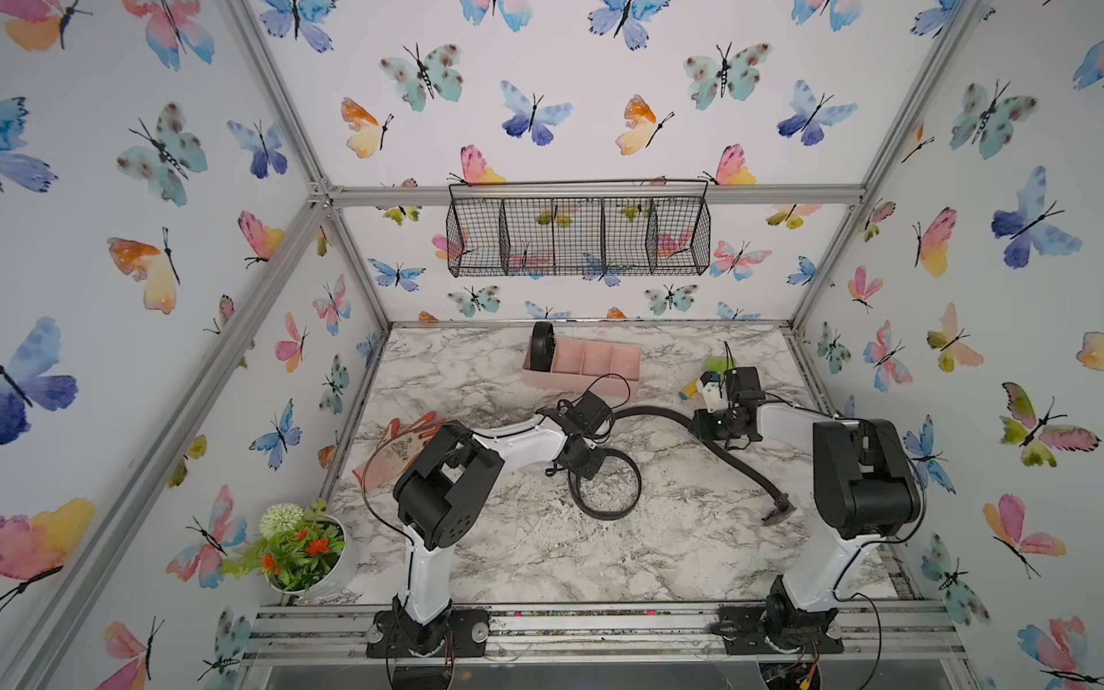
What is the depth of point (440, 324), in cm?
127.4
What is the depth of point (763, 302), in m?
1.224
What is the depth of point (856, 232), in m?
1.006
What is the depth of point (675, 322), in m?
1.278
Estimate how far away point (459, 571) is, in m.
0.821
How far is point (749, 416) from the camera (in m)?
0.749
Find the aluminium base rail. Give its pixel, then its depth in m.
(656, 631), 0.766 m
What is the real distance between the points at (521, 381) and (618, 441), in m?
0.292
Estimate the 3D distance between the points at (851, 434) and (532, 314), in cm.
88.3
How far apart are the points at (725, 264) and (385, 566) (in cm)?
104.9
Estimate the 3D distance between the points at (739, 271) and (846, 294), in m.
0.255
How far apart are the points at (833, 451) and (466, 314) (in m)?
0.994
